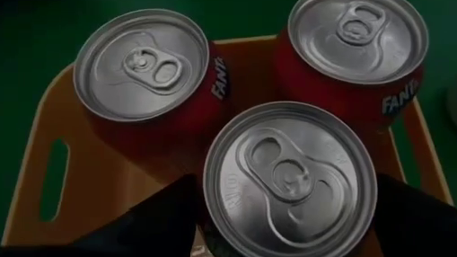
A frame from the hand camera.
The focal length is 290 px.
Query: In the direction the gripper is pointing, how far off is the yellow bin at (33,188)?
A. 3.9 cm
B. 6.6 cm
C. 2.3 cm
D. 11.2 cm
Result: A.
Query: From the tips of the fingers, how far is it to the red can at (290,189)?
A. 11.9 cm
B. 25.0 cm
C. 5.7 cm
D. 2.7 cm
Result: D.
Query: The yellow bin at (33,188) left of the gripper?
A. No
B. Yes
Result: B.
